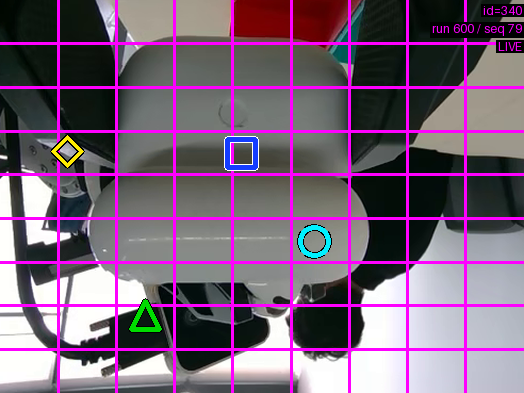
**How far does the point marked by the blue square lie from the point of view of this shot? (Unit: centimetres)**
8.6 centimetres or so.

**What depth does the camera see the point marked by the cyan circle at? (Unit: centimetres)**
Maybe 7.8 centimetres.

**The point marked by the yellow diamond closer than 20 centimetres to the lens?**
yes

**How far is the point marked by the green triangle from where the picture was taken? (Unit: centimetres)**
The camera is 19.4 centimetres from the point marked by the green triangle.

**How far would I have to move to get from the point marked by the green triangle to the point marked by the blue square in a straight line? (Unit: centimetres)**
approx 13.4 centimetres

